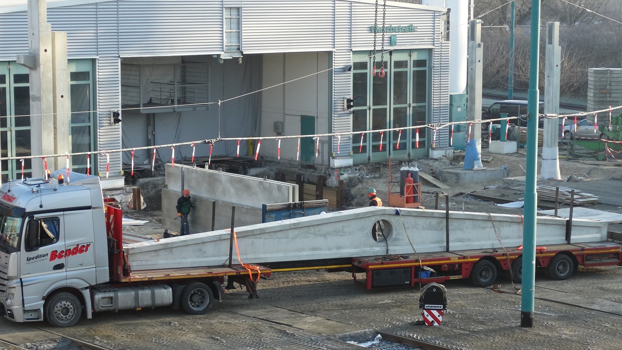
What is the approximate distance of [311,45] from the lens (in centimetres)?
3718

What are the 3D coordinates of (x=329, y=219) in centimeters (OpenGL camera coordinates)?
(40, -95, -2008)

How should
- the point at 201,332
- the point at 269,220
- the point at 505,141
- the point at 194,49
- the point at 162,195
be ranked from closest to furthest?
1. the point at 201,332
2. the point at 269,220
3. the point at 162,195
4. the point at 194,49
5. the point at 505,141

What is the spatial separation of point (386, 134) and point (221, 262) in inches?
845

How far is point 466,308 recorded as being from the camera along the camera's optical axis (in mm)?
19168

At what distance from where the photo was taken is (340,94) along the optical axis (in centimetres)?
3791

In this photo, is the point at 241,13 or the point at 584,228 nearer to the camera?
the point at 584,228

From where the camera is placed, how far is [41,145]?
25833 millimetres

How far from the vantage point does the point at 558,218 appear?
76.7 ft

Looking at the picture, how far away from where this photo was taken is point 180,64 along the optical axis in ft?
127

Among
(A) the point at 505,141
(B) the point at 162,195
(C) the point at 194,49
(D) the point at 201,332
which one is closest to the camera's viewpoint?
(D) the point at 201,332

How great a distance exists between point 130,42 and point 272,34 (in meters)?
5.89

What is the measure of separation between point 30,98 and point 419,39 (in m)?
18.9

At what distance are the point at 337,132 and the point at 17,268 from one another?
2274 centimetres

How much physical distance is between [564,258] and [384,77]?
58.9ft

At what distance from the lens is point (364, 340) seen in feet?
54.8

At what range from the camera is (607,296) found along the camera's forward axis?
20.3m

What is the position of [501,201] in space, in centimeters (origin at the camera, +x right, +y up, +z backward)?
(680, -94, -3374)

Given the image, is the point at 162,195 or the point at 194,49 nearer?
the point at 162,195

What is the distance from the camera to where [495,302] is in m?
19.8

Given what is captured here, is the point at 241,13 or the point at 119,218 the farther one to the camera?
the point at 241,13

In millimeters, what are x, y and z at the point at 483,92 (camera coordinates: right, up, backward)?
(14550, 6977, -79796)

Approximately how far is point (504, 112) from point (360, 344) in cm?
4424
